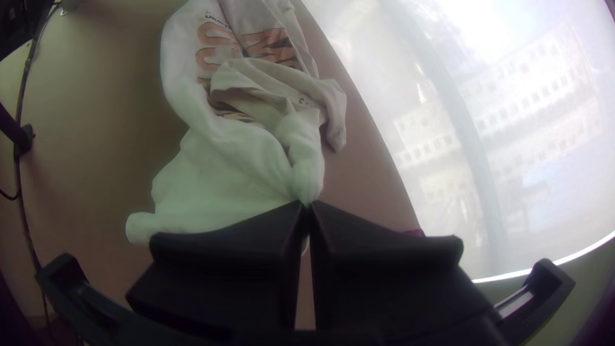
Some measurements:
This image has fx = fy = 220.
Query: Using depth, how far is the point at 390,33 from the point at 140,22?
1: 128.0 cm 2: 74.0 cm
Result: 2
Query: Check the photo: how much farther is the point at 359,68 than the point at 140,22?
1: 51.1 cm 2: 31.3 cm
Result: 1
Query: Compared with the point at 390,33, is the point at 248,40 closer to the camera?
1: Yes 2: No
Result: 1
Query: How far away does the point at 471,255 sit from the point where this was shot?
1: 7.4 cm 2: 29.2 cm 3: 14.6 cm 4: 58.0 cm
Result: 4
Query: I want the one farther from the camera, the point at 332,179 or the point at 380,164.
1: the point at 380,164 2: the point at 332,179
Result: 1
